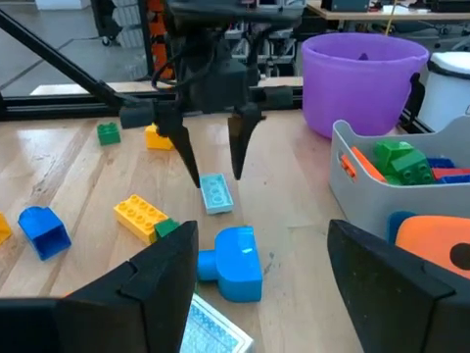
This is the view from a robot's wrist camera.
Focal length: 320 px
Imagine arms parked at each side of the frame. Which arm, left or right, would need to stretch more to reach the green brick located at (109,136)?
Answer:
right
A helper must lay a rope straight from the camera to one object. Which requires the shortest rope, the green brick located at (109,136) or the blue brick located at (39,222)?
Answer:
the blue brick
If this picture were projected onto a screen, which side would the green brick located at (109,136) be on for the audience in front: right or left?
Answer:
left
